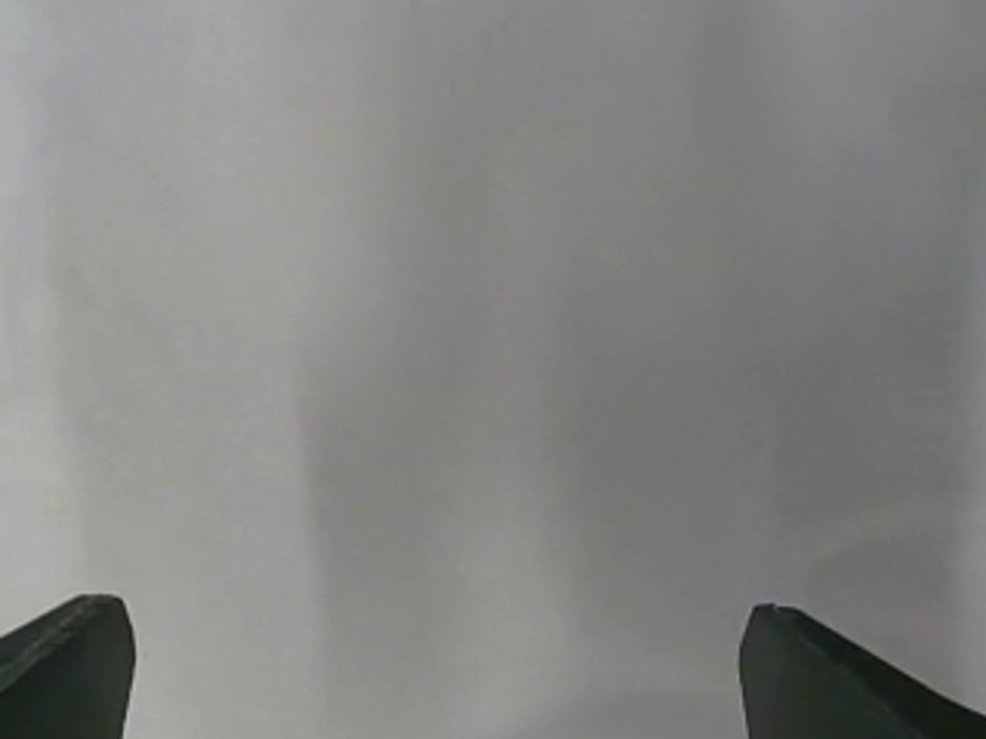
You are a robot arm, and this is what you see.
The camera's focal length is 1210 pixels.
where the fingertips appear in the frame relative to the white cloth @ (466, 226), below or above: below
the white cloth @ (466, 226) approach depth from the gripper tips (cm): 6.6
